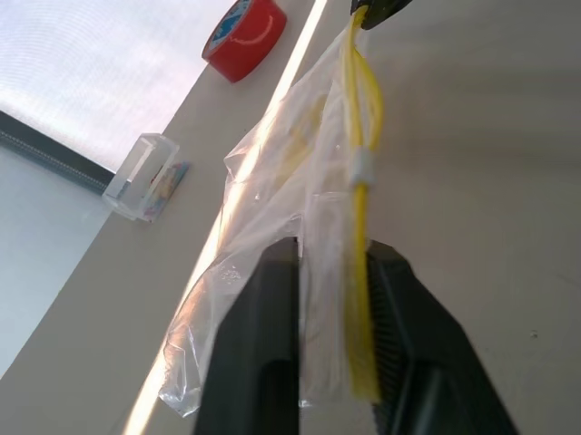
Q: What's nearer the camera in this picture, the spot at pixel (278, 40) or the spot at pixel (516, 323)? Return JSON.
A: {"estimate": "spot at pixel (516, 323)"}
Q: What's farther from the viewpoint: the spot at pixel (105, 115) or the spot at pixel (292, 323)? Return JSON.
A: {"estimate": "spot at pixel (105, 115)"}
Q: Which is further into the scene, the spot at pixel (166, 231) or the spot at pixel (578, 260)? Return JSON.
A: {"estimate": "spot at pixel (166, 231)"}
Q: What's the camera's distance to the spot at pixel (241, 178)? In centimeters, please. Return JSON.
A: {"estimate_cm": 28.8}
